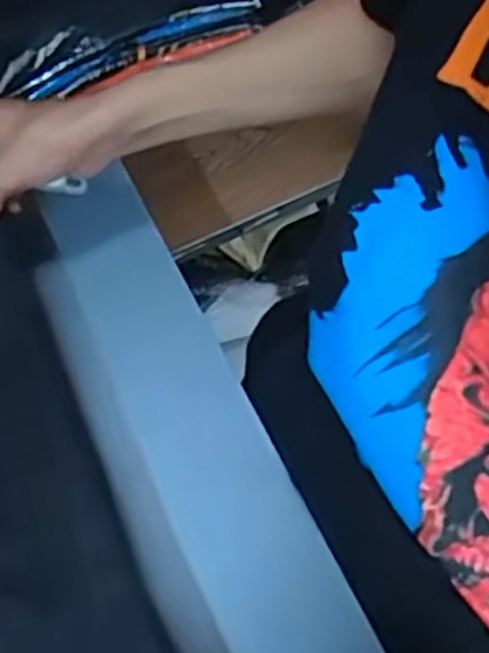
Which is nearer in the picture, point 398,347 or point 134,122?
point 398,347

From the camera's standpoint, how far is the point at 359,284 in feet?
1.36

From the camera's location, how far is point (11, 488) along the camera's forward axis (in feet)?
1.88

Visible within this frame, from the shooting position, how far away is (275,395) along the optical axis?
555 mm

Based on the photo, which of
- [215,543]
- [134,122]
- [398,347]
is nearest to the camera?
[398,347]

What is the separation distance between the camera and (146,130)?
0.52m

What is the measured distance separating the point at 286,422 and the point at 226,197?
2.148ft

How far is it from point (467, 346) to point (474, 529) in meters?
0.10

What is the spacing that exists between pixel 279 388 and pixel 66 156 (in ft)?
0.70

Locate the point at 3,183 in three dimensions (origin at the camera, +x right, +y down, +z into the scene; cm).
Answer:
(-16.1, -9.5, 51.3)

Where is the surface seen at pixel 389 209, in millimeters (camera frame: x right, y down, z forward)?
(68, -57, 390)

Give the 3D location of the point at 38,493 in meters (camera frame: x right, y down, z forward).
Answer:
(-0.147, 0.118, 0.576)

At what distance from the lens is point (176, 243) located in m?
1.14

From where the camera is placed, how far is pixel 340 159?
1.16 m

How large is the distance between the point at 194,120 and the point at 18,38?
20.7cm

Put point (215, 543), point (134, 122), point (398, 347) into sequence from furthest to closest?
point (215, 543) → point (134, 122) → point (398, 347)

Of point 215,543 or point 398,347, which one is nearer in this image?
point 398,347

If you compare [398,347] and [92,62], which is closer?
[398,347]

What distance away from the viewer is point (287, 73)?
1.692 ft

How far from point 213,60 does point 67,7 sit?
0.20 metres

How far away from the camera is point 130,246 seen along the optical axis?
65.1cm

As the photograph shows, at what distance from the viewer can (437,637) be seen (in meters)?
0.50

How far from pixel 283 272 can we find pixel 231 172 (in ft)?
1.40
